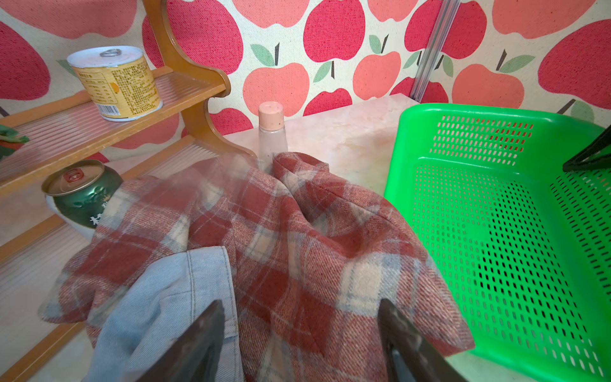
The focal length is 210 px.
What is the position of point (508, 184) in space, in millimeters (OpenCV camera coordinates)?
(400, -5, 414)

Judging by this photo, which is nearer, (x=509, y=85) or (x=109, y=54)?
(x=109, y=54)

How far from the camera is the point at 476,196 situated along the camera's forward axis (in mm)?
397

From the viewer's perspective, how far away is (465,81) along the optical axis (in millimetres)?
653

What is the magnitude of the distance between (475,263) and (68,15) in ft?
2.38

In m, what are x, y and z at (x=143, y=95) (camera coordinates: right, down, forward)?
(-0.202, -0.110, 0.271)

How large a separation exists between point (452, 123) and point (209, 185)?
0.47 metres

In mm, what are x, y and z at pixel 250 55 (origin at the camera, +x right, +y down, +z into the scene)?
(-120, -284, 493)

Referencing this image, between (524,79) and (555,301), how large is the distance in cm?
52.7

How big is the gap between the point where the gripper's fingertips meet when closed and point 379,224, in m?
0.14

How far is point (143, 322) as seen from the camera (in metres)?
0.20

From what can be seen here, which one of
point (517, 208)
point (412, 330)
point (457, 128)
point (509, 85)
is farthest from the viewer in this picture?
point (509, 85)

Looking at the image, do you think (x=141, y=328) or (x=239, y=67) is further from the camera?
(x=239, y=67)

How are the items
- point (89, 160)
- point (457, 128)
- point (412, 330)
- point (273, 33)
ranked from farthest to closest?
point (273, 33) > point (457, 128) > point (89, 160) > point (412, 330)

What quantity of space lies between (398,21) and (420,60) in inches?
6.89

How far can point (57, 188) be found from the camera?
0.723ft

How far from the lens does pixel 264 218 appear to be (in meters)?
0.31

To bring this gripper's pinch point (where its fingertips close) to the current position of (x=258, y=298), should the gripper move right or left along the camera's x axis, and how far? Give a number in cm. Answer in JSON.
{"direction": "left", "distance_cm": 4.9}

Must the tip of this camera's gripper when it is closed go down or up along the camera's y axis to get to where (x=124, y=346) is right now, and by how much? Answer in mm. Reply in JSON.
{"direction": "down", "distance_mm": 83}

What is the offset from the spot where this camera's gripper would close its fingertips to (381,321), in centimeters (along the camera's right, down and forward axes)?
(3.4, 0.3, -0.4)

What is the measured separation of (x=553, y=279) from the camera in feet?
0.95

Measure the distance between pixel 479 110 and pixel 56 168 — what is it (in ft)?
2.06

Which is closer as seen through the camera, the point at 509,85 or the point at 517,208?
the point at 517,208

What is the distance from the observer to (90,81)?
0.24 meters

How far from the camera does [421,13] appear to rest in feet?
2.05

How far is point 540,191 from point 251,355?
1.787 feet

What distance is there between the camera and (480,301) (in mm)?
272
